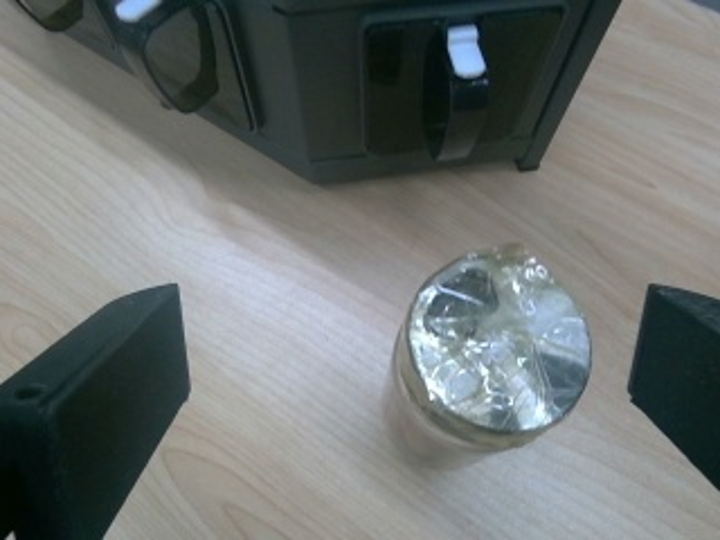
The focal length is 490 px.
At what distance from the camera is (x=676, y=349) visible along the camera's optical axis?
3.25 inches

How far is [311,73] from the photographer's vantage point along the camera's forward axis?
0.201 m

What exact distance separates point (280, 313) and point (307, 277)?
0.95 inches

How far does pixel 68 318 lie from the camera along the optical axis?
0.257 meters

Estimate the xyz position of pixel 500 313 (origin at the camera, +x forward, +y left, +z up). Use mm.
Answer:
(137, -39, -12)

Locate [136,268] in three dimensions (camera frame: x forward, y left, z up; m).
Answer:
(0.265, 0.121, 0.001)

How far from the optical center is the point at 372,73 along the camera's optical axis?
20.1cm

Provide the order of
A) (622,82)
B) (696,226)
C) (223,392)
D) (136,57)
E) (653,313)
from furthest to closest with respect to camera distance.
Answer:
(622,82) > (696,226) > (223,392) > (136,57) > (653,313)

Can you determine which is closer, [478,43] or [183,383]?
[183,383]

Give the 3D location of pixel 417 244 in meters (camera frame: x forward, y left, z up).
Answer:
(0.269, -0.032, 0.014)

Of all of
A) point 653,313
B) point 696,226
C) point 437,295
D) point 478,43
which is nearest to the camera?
point 653,313

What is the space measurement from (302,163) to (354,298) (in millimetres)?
76

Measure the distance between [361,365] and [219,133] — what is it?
0.170 metres

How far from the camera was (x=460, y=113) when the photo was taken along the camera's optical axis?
0.194 metres

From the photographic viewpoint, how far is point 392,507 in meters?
0.211

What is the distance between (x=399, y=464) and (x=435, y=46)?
0.178 m

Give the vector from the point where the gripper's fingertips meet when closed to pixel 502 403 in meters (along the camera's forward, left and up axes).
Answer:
(0.015, -0.027, -0.029)

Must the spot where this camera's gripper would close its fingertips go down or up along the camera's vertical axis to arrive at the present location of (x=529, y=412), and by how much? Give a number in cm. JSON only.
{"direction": "down", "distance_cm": 3.1}

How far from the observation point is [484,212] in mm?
277

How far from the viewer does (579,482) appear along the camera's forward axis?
21.5 cm

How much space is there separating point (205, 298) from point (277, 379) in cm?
5.9

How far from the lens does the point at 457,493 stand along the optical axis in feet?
0.700

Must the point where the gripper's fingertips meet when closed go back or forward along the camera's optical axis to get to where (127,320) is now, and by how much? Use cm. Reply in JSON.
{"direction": "back", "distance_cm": 3.3}

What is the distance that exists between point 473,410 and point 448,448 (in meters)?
0.035

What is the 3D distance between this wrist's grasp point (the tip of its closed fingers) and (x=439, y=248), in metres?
0.160

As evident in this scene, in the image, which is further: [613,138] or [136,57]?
[613,138]

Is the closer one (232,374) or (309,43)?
(309,43)
